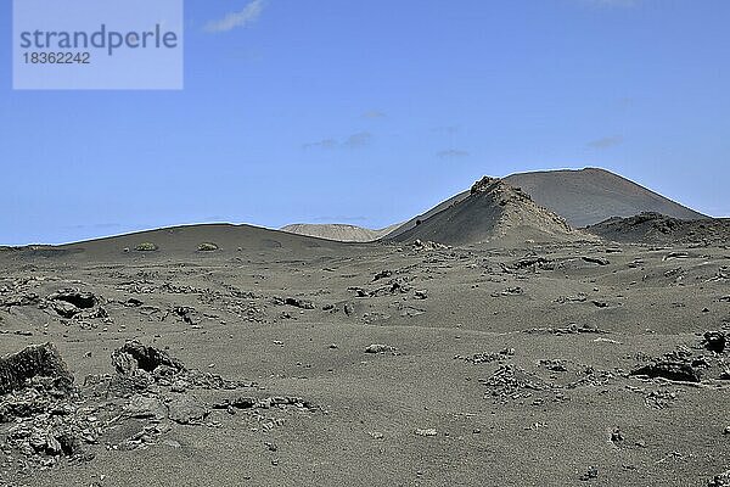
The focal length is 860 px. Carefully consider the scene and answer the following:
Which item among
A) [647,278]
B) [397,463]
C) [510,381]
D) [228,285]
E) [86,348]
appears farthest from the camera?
[228,285]

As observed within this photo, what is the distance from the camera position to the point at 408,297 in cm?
1358

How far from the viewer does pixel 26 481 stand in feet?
15.6

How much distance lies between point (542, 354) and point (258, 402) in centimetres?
322

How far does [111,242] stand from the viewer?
1420 inches

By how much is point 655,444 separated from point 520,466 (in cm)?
92

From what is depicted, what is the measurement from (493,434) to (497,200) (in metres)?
29.1

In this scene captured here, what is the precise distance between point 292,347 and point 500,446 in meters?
4.31

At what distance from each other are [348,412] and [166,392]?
132 centimetres

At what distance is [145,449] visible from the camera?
5.15 metres

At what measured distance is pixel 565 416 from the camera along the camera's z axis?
610 cm

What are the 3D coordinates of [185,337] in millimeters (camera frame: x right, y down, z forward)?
(-2228, 1170, 10617)

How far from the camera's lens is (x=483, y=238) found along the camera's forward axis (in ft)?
99.6

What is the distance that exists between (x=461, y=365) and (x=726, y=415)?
8.83 feet

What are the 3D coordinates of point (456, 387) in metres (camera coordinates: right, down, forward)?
(0.77, 1.21, 7.16)

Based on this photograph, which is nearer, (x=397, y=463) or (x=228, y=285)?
(x=397, y=463)

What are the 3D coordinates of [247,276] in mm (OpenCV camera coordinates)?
(-2928, 834, 21328)

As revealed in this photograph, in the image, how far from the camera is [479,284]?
14594 mm

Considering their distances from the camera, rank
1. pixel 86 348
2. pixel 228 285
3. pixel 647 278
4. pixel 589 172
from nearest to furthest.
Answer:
pixel 86 348 → pixel 647 278 → pixel 228 285 → pixel 589 172

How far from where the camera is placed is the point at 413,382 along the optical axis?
7.36 metres

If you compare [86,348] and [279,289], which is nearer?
[86,348]

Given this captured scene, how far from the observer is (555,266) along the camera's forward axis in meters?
17.9

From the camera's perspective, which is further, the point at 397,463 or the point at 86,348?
the point at 86,348
